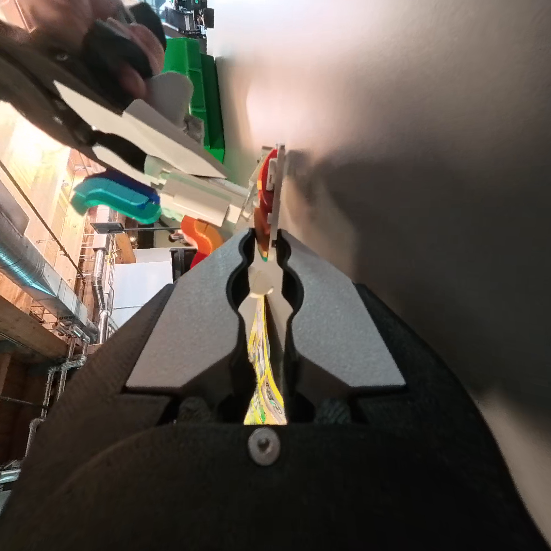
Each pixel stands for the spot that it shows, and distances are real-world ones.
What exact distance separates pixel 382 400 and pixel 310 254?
0.199 feet

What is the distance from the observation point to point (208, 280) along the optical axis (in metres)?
0.096

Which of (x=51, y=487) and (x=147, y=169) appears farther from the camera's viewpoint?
(x=147, y=169)

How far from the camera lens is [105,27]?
14.4 cm

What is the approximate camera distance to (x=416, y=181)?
3.33 inches

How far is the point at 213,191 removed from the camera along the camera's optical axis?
0.167 metres

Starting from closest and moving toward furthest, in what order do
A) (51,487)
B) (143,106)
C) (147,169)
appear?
1. (51,487)
2. (143,106)
3. (147,169)

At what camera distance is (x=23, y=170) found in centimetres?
426.2

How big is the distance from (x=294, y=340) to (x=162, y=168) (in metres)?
0.145

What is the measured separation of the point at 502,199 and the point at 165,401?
0.290 ft

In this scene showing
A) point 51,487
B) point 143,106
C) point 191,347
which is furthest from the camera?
point 143,106

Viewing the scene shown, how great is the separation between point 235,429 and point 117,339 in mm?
43

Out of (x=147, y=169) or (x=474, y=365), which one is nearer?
(x=474, y=365)

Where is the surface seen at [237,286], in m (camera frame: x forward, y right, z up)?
(0.100, -0.014, -0.004)

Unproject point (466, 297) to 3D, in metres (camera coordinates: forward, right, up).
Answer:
(0.074, 0.050, -0.005)

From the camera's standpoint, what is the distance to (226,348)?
73mm

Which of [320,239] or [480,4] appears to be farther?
[320,239]

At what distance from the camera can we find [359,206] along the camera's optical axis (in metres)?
0.113

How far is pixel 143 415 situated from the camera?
59 millimetres

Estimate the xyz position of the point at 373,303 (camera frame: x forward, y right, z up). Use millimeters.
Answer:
(89, 31, -9)

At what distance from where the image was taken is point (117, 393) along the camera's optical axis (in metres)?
0.063

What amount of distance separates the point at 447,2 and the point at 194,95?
439mm
